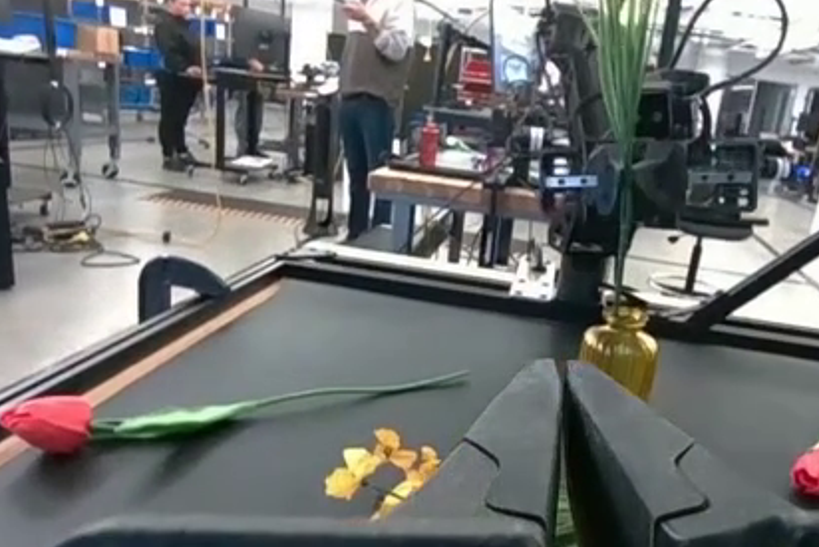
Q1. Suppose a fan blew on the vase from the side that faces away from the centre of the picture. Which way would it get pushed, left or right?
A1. Left.

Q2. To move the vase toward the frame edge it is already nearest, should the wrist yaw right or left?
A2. Left.

